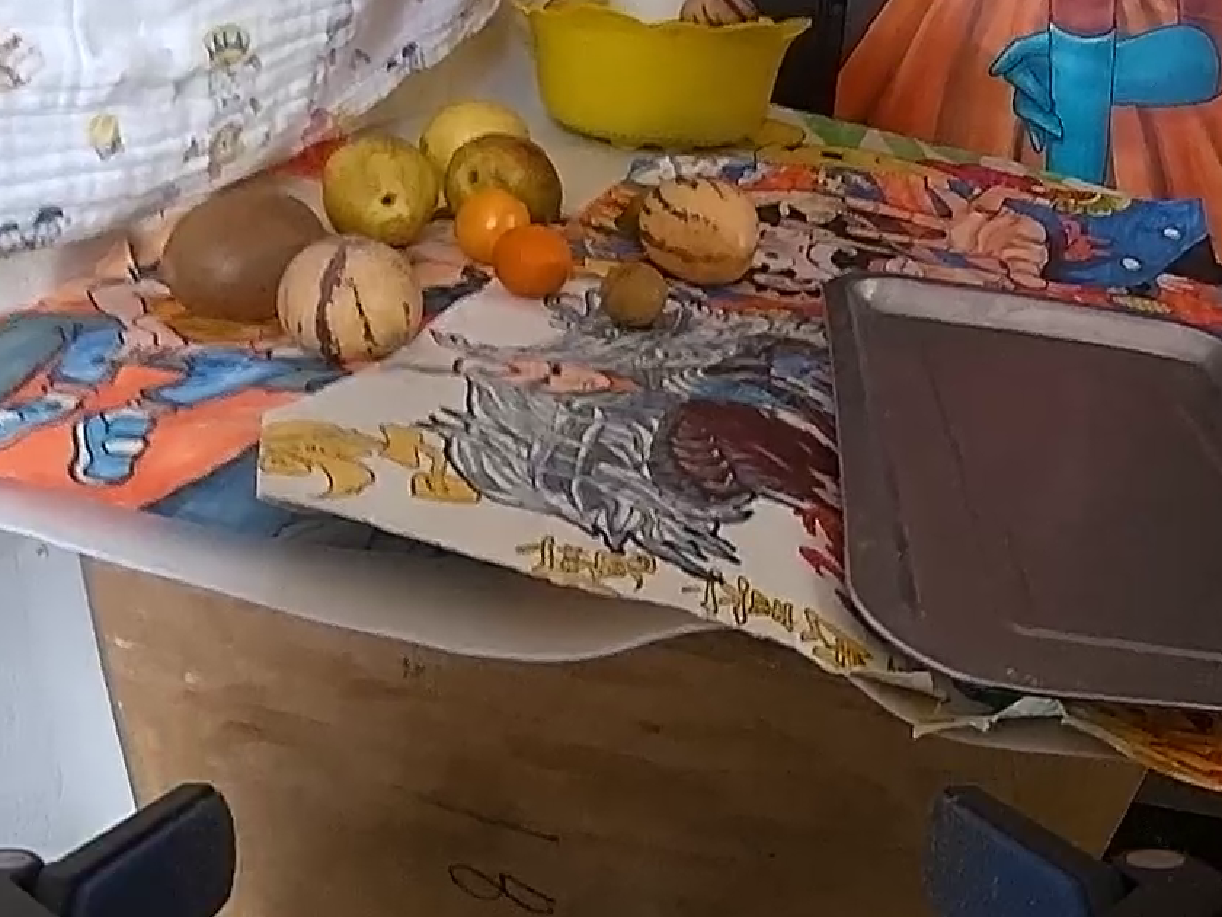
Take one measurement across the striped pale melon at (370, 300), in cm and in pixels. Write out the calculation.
True size ≈ 5.0 cm
Endpoints: (277, 300), (422, 300)
Apparent size = 422 − 277 = 145 px
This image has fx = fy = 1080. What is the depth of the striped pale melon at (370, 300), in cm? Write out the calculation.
Distance = focal length × true size / apparent size = 1080 × 5.0 / 145 = 37.2 cm
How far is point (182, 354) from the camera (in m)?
0.35
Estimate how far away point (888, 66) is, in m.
1.01
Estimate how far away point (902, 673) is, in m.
0.22
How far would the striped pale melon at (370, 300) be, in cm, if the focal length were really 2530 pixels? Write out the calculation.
Distance = focal length × true size / apparent size = 2530 × 5.0 / 145 = 87.2 cm
